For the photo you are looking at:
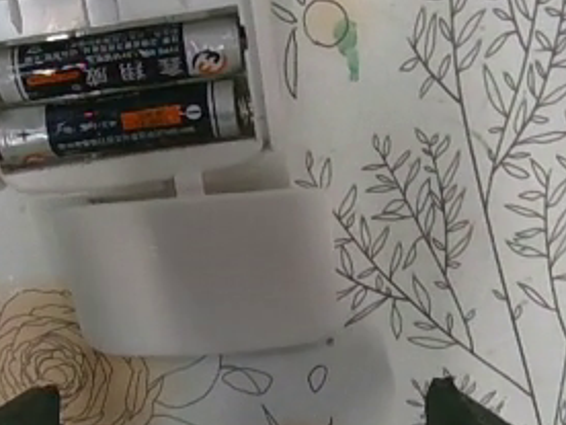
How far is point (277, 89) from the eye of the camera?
146 millimetres

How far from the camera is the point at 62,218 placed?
15.0 centimetres

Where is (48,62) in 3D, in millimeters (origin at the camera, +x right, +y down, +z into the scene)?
(-39, -25, 136)

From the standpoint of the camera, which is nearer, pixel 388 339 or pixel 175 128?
pixel 175 128

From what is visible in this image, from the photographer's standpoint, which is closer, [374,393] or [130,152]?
[130,152]

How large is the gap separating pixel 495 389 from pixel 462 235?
0.03 meters

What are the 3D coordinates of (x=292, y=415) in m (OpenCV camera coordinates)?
(0.002, 0.042, 0.166)

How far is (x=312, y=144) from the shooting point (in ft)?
0.50

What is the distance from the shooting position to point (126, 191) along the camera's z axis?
0.14 metres

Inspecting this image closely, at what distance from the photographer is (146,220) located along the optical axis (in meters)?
0.14

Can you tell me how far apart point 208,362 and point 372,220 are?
44 millimetres

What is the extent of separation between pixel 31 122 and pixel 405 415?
9.4 centimetres

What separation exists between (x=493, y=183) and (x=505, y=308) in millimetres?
25

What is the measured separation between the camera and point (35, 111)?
0.455 ft

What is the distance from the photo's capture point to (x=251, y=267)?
0.15m

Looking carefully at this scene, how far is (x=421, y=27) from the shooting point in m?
0.15

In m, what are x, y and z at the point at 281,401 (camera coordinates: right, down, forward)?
(0.000, 0.039, 0.165)

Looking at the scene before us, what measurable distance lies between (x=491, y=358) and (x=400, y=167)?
0.04m

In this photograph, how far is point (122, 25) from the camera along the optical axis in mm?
136

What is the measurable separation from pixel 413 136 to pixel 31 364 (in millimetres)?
89
